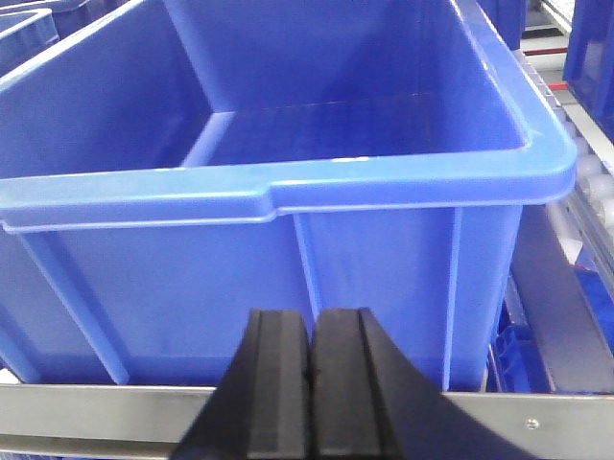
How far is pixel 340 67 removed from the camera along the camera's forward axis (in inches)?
24.10

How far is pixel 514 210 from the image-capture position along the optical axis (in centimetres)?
19.3

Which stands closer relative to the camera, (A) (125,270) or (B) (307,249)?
(B) (307,249)

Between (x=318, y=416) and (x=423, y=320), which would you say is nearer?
(x=318, y=416)

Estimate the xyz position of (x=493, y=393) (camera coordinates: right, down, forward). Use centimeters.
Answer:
(10.1, 9.7, 25.7)

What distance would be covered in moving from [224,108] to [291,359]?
61.2cm

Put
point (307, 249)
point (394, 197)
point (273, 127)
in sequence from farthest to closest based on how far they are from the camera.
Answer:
point (273, 127) → point (307, 249) → point (394, 197)

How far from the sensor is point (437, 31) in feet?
1.460

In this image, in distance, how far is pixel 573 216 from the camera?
0.438 meters

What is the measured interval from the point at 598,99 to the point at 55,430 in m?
0.575

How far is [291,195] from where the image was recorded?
0.192 metres

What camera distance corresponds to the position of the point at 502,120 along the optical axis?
0.732 feet

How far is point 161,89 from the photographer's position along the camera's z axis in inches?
22.34

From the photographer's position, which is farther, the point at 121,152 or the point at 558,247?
the point at 121,152

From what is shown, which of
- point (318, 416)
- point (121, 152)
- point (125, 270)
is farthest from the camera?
point (121, 152)

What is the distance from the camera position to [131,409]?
31.0 cm

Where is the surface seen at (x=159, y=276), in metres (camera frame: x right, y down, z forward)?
(-0.074, 0.031, 0.239)

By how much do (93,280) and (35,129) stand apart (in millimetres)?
178

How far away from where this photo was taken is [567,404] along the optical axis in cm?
24.8

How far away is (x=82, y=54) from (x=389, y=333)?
360 millimetres

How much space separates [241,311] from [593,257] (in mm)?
314

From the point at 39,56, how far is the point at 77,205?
0.254 metres

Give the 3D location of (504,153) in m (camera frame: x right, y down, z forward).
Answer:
(0.076, -0.023, 0.184)
